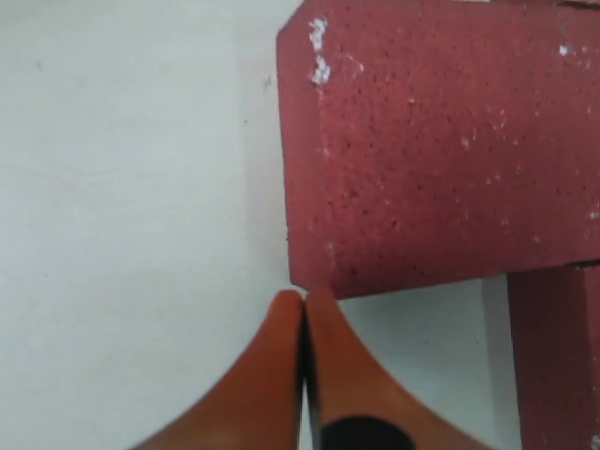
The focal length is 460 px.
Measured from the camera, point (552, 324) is two hundred thirty-one millimetres away.
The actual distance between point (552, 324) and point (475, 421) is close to sixty-six millimetres.
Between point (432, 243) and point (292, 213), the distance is sixty-three millimetres.
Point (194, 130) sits two hundred seven millimetres from the camera.
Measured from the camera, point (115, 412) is one hundred ninety-two millimetres away.
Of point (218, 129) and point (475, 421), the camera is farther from point (475, 421).
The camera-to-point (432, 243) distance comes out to one hundred eighty-five millimetres.
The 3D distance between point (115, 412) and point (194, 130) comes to one hundred twenty-three millimetres.
